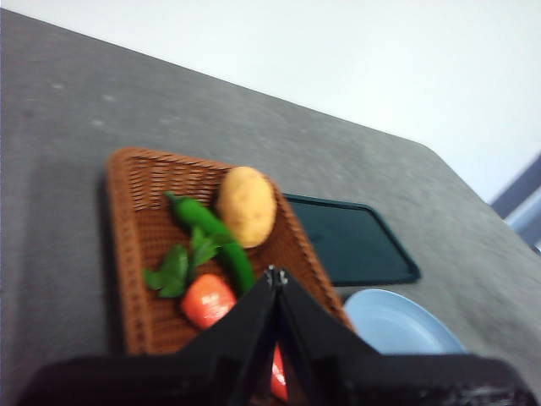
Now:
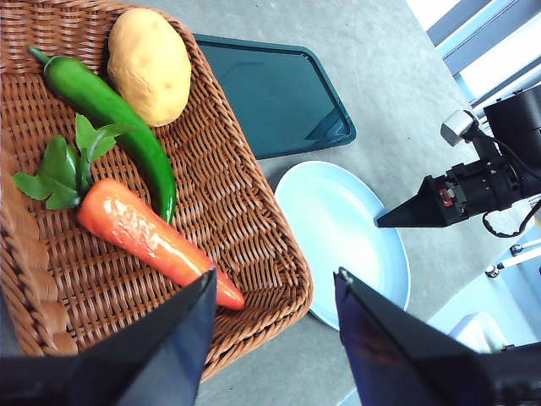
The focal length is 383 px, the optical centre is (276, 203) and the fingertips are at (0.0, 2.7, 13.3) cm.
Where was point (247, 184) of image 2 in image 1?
[317, 293]
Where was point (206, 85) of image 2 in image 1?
[286, 218]
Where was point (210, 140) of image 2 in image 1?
[287, 258]
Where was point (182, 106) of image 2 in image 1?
[266, 232]
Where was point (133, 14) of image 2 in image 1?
[238, 169]
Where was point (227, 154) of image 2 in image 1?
[301, 268]
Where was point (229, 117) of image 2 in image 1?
[303, 240]
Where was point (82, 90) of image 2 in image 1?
[196, 218]
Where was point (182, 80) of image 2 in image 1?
[268, 213]
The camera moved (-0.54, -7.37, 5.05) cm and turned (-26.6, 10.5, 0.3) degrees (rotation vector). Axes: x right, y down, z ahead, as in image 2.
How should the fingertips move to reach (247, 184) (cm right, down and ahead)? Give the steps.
In image 1: (317, 293)
Lens distortion: small
With the camera's turn undone = (317, 293) rotated by (26.6, -10.5, -0.3) degrees = (245, 111)
Disparity in y = 111 - 184 = -73 px
Pixels from centre = 111 - 203 = -92 px
Depth = (focal length * move down - pixels from centre * move ahead) / disparity = (383 * (-7.37) - (-92) * 5.05) / (-73) = (-2822.71 - (-464.6)) / (-73) = -2358.11 / (-73) = 32.3 cm
Right of the camera = (x - centre x) * depth / focal length = (247 - 276) * 32.3 / 383 = -2.4 cm
Down from the camera = (y - centre y) * depth / focal length = (184 - 203) * 32.3 / 383 = -1.6 cm
From the fingertips = (right, down, depth) - fingertips = (-2.4, -1.6, 32.3) - (0.0, 2.7, 13.3) = (-2.4, -4.3, 19.0) cm
Between the fingers? no
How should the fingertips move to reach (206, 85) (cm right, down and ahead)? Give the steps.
In image 1: (286, 218)
Lens distortion: small
With the camera's turn undone = (286, 218) rotated by (26.6, -10.5, -0.3) degrees = (211, 28)
Disparity in y = 28 - 85 = -57 px
Pixels from centre = 28 - 203 = -175 px
Depth = (focal length * move down - pixels from centre * move ahead) / disparity = (383 * (-7.37) - (-175) * 5.05) / (-57) = (-2822.71 - (-883.75)) / (-57) = -1938.96 / (-57) = 34.0 cm
Right of the camera = (x - centre x) * depth / focal length = (206 - 276) * 34.0 / 383 = -6.2 cm
Down from the camera = (y - centre y) * depth / focal length = (85 - 203) * 34.0 / 383 = -10.5 cm
From the fingertips = (right, down, depth) - fingertips = (-6.2, -10.5, 34.0) - (0.0, 2.7, 13.3) = (-6.2, -13.2, 20.7) cm
Between the fingers? no
